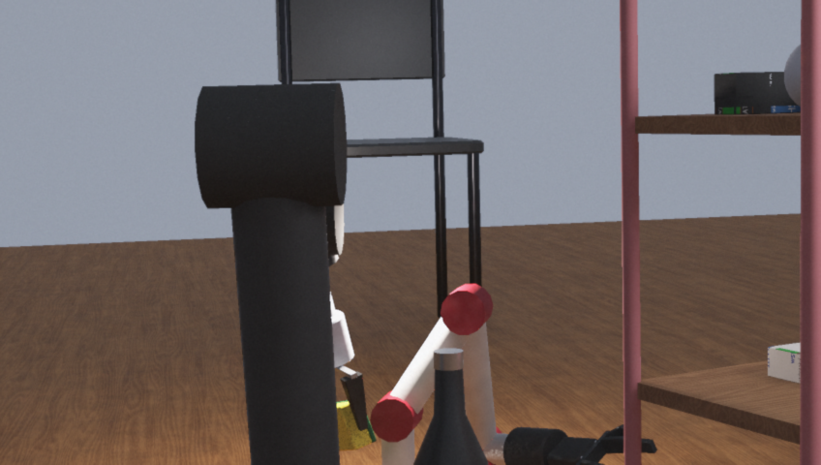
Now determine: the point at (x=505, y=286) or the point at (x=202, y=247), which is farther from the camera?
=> point at (x=202, y=247)
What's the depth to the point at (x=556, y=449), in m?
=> 1.81
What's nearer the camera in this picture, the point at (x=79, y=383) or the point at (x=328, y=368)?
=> point at (x=328, y=368)
